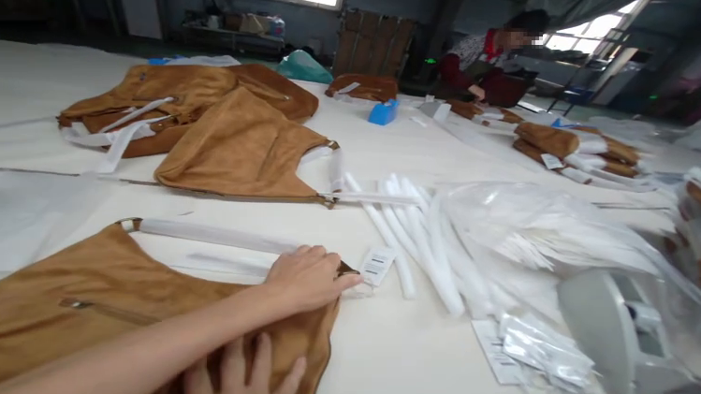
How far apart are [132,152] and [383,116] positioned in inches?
34.76

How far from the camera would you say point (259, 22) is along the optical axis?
15.844 feet

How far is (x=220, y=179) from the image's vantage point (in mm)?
574

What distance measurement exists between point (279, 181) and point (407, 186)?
0.937 ft

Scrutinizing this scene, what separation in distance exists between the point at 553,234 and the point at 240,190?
1.859ft

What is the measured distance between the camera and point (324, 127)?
103.9 centimetres

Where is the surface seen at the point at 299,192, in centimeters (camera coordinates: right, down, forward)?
(-10.4, -1.3, 61.8)

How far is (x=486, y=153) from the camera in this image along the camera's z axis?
1.04 m

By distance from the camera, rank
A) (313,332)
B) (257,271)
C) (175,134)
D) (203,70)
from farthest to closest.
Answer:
(203,70), (175,134), (257,271), (313,332)

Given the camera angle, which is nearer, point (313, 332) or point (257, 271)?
point (313, 332)

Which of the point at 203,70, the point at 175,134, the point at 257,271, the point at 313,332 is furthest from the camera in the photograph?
the point at 203,70

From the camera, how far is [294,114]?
3.290ft

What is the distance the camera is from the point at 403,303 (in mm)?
460

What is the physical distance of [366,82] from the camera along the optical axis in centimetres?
159.6

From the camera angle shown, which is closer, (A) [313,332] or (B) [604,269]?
(A) [313,332]

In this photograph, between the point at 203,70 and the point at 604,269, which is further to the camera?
the point at 203,70

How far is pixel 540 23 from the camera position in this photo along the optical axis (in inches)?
56.16

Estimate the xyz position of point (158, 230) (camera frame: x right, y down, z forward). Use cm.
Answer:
(-31.1, 7.0, 49.0)

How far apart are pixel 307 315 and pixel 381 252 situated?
0.19 meters

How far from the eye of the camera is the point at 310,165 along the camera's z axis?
78.3 centimetres

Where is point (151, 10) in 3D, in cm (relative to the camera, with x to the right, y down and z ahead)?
(-309.2, -386.4, 439.9)

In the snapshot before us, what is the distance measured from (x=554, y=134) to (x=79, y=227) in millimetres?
1367

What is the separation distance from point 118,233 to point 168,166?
6.99 inches
